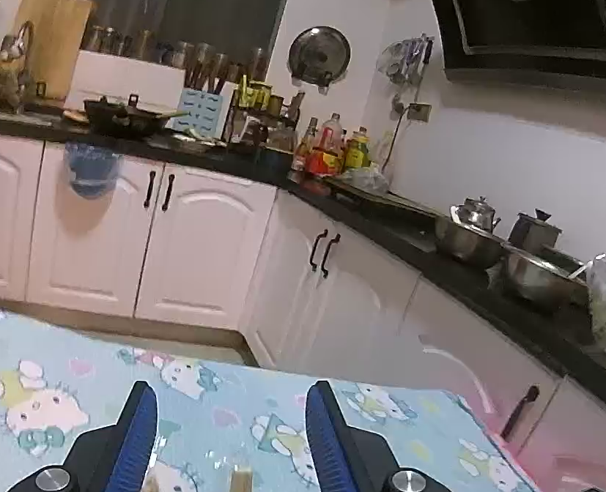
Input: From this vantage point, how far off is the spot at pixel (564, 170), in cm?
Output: Roughly 118.2 cm.
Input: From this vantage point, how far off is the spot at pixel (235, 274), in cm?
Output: Roughly 165.1 cm.
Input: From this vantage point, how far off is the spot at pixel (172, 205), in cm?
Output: Roughly 147.9 cm.
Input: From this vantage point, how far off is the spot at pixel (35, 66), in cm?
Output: Roughly 154.3 cm.
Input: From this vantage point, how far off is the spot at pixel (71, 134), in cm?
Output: Roughly 127.1 cm.
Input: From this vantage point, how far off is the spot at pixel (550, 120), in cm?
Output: Roughly 124.2 cm.
